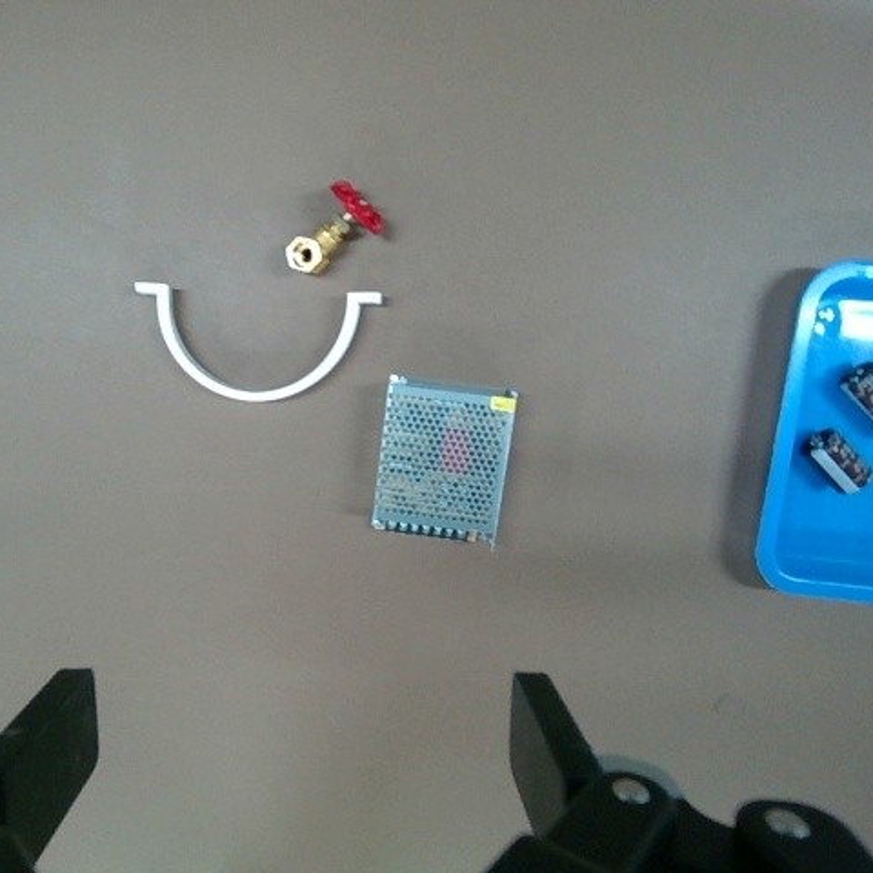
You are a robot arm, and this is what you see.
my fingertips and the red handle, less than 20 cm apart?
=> no
